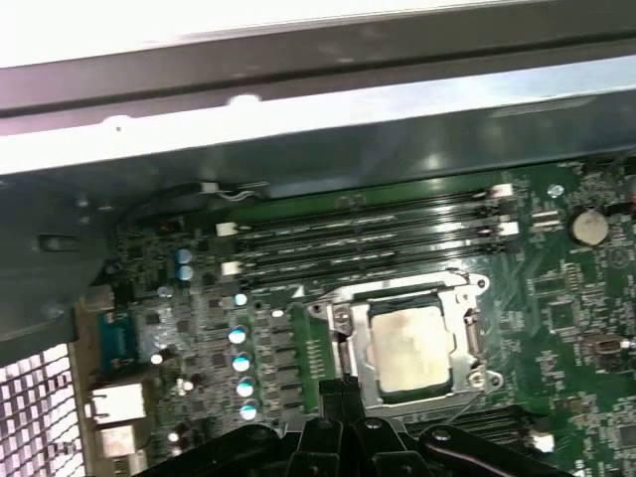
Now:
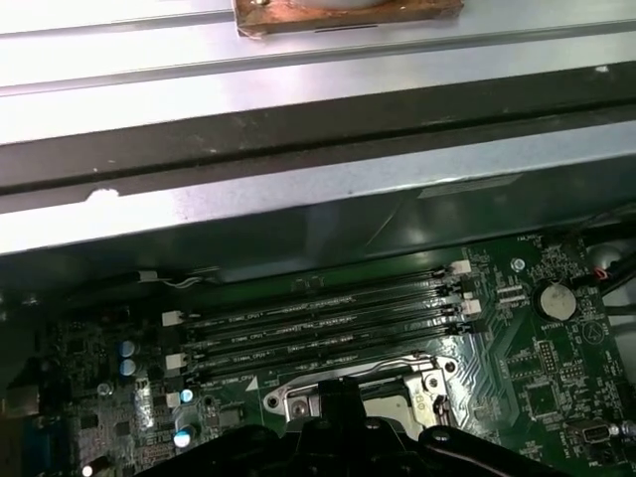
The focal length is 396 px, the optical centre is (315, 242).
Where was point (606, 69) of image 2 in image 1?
out of view
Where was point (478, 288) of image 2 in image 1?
[515, 212]
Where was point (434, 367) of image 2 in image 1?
[467, 283]
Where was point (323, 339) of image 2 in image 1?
[365, 253]
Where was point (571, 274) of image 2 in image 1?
[607, 202]
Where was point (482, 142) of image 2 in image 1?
[592, 59]
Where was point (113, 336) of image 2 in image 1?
[169, 244]
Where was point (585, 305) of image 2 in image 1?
[616, 232]
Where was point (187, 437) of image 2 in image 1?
[241, 335]
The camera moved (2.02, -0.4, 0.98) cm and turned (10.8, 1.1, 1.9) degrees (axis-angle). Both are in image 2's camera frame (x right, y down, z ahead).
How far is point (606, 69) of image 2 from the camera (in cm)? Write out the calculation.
Same point in image 1: out of view, so can't triangulate
Estimated depth ≈ 7.4 cm
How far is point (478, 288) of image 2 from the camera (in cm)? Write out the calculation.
Same point in image 1: (515, 212)
Lens distortion: small
With the camera's turn undone = (515, 212) rotated by (-10.8, -1.1, -1.9) degrees = (506, 280)
Parallax in x = 506 − 478 = 28 px
Pixels from centre = 506 − 315 = 191 px
Depth = (focal length × move right − pixels from centre × move ahead) ÷ parallax = (396 × 2.02 − 191 × 0.98) ÷ 28 = (799.92 − 187.18) ÷ 28 = 612.74 ÷ 28 = 21.9 cm
